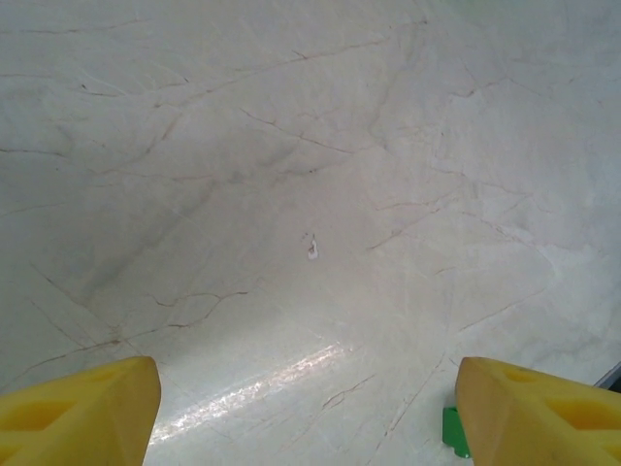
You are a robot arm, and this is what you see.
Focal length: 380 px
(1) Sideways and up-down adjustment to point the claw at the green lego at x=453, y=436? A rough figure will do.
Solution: Shift it 8 cm to the right and 12 cm down.
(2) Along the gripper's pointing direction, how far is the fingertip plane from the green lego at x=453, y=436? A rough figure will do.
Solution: Around 7 cm forward.
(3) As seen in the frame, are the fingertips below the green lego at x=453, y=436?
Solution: No.
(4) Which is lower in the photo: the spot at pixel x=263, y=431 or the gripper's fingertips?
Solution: In the photo, the spot at pixel x=263, y=431 appears lower than the gripper's fingertips.
